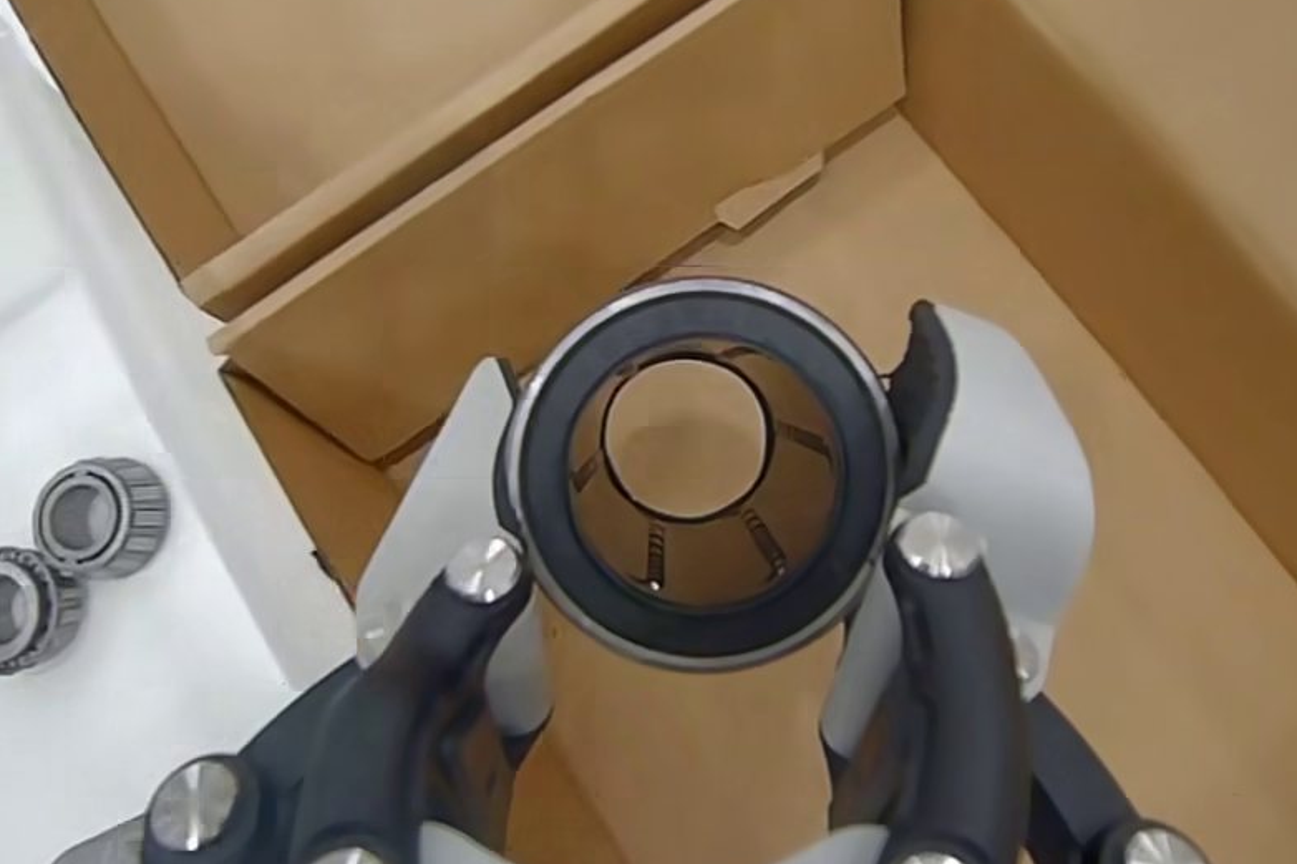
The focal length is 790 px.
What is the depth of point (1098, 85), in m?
0.180
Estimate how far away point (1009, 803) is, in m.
0.065
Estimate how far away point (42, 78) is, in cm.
18.5
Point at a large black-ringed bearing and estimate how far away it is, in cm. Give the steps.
Pixel: (727, 324)
Opposite edges: (699, 279), (699, 669)
Size in the image = 669 - 279 = 390 px
True size ≈ 5.1 cm
Depth = focal length × true size / size in the image = 790 × 5.1 / 390 = 10.3 cm
